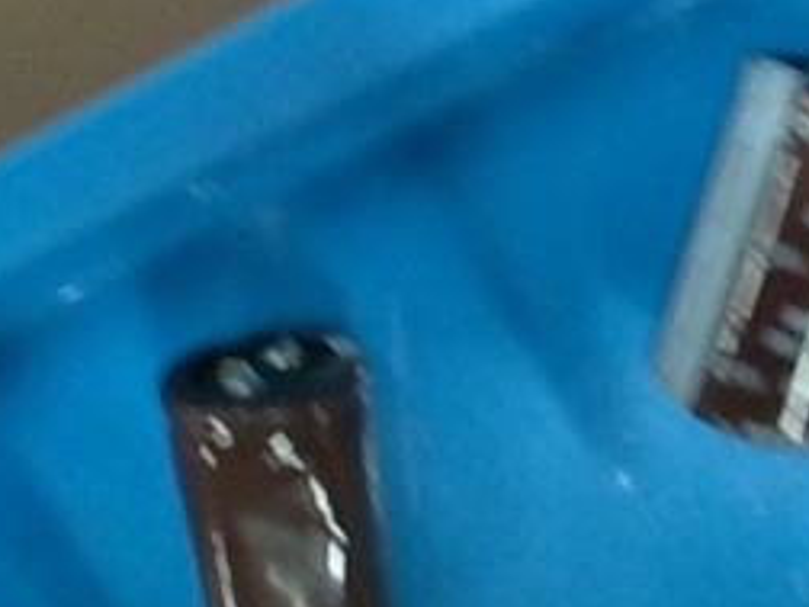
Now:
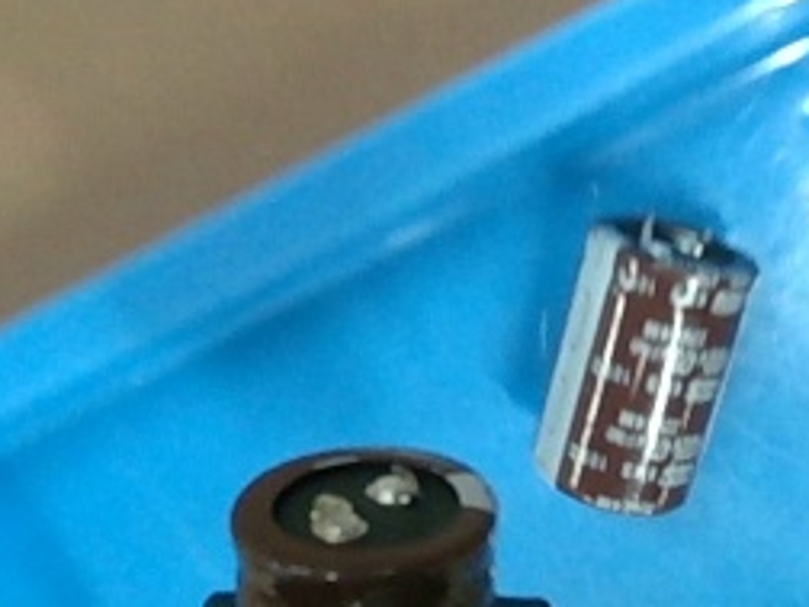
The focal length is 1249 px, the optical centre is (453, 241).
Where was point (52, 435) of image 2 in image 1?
[23, 334]
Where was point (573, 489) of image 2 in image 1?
[708, 412]
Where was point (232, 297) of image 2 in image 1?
[259, 141]
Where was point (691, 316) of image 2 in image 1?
out of view
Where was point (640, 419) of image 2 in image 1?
out of view
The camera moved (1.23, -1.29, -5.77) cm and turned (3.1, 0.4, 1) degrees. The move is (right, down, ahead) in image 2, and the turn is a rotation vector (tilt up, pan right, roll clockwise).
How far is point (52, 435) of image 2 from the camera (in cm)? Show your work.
Same point in image 1: (23, 334)
Lens distortion: small
With the camera's turn undone = (23, 334) rotated by (-3.1, -0.4, -1) degrees = (13, 410)
Disparity in x = 13 - 52 = -39 px
Pixels from centre = 13 - 453 = -440 px
Depth = (focal length × move right - pixels from centre × move ahead) / disparity = (1249 × 1.23 - (-440) × (-5.77)) / (-39) = (1536.27 - 2538.8) / (-39) = -1002.53 / (-39) = 25.7 cm
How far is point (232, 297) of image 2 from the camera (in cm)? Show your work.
Same point in image 1: (259, 141)
Lens distortion: small
With the camera's turn undone = (259, 141) rotated by (-3.1, -0.4, -1) degrees = (249, 212)
Disparity in y = 212 - 297 = -85 px
Pixels from centre = 212 - 241 = -29 px
Depth = (focal length × move down - pixels from centre × move ahead) / disparity = (1249 × (-1.29) - (-29) × (-5.77)) / (-85) = (-1611.21 - 167.33) / (-85) = -1778.54 / (-85) = 20.9 cm
